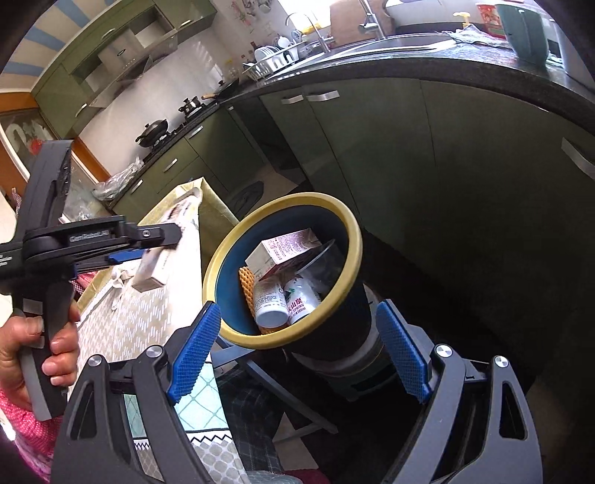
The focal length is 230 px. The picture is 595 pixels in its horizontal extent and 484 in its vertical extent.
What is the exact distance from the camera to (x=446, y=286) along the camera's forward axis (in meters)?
0.628

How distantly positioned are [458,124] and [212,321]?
1.301 feet

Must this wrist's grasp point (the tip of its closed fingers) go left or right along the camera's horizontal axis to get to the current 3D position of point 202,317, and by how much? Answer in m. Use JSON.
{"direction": "left", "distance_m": 0.043}

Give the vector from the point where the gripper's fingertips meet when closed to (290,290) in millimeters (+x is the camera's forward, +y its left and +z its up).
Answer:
(204, 9, -30)

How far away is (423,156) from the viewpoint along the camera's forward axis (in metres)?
0.378

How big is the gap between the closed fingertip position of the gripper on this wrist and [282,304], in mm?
186

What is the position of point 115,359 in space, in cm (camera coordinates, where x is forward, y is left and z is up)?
(24.8, 28.8, -18.2)

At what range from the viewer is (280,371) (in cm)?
83.0

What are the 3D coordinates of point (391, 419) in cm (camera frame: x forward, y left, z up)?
(54.1, -31.6, -56.8)

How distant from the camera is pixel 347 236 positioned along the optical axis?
0.897 feet

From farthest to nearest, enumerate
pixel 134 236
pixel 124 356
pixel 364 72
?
pixel 364 72
pixel 124 356
pixel 134 236

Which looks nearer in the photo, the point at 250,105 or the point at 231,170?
the point at 250,105

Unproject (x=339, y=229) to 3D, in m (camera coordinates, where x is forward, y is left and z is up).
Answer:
(0.309, -0.060, 0.023)

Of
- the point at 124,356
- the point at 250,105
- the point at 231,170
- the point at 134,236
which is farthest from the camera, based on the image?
the point at 231,170

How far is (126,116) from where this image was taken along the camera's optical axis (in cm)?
151.2

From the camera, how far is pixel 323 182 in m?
1.034

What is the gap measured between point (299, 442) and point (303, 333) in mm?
744

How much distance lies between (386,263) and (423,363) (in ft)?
2.871

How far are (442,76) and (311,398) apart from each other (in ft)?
3.153

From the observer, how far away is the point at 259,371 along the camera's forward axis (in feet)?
1.667

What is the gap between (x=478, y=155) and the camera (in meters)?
0.254

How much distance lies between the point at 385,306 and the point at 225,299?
0.277 m

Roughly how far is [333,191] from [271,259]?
781 millimetres

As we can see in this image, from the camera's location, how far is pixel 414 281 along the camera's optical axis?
2.519ft

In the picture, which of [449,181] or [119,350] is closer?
[119,350]

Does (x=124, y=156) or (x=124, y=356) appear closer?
(x=124, y=356)

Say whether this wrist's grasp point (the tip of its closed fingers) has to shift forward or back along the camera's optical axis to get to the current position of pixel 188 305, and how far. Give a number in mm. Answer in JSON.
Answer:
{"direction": "forward", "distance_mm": 135}
